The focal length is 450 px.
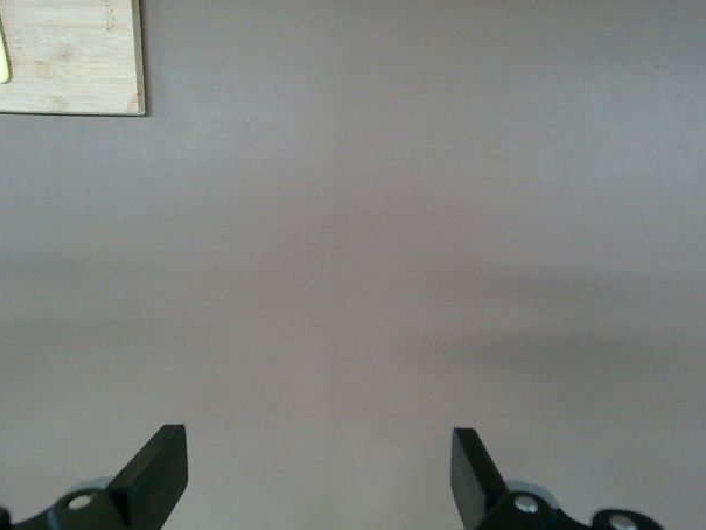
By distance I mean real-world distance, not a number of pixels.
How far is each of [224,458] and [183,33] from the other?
0.548 meters

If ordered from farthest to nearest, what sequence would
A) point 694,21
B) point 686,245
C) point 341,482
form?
point 341,482
point 686,245
point 694,21

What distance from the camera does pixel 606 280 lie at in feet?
1.800

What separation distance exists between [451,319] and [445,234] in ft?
0.357

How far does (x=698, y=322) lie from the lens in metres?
0.553

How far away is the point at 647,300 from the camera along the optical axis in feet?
1.807

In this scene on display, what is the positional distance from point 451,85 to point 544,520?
0.494 meters

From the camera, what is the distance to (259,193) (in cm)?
54.9

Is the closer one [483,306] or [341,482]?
[483,306]

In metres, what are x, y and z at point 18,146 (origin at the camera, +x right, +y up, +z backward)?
(-0.411, 0.146, -0.553)

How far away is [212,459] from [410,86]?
55.6 centimetres

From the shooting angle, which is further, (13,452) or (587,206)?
(13,452)

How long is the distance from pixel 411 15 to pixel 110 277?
485mm

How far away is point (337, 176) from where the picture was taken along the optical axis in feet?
1.773

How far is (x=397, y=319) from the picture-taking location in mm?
573

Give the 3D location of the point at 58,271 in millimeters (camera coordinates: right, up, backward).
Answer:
(-383, -8, -584)

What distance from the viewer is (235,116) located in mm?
532

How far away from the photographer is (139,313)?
0.590 m

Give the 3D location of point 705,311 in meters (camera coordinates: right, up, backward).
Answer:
(0.435, -0.057, -0.550)

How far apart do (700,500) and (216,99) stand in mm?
817

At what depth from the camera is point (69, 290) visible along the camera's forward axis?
0.588 m

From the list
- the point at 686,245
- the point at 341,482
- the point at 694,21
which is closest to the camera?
the point at 694,21

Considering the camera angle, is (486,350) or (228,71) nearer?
(228,71)
